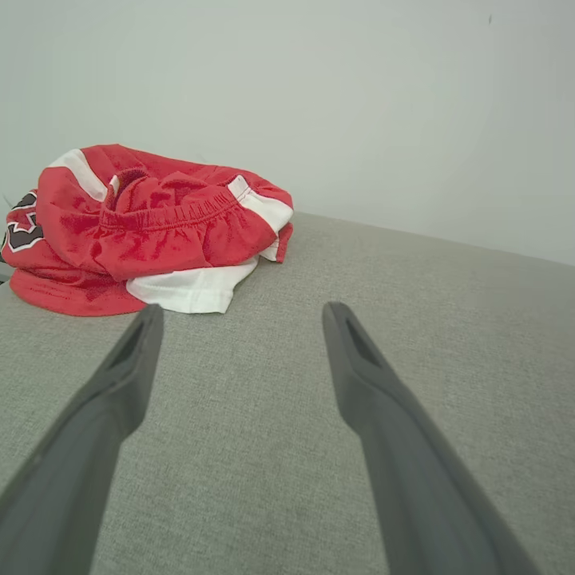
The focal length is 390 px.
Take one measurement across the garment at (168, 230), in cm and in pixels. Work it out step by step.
Physical span ≈ 26.6 cm
Opposite edges: (5, 230), (292, 230)
Span in pixels = 292 − 5 = 287 px
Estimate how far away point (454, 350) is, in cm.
27.7
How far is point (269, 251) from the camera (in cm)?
36.1
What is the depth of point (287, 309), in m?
0.309
